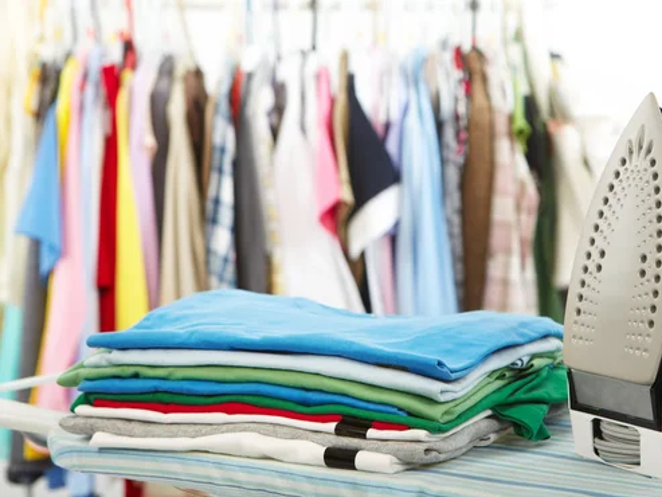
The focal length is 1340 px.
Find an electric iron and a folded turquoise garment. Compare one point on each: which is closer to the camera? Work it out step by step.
Electric iron: at (661, 306), depth ≈ 92.7 cm
Folded turquoise garment: at (329, 331), depth ≈ 102.6 cm
Compare the depths: 92.7 < 102.6
Closer: electric iron
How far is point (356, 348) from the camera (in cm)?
97.8
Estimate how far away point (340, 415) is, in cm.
97.7
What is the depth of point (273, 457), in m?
0.974
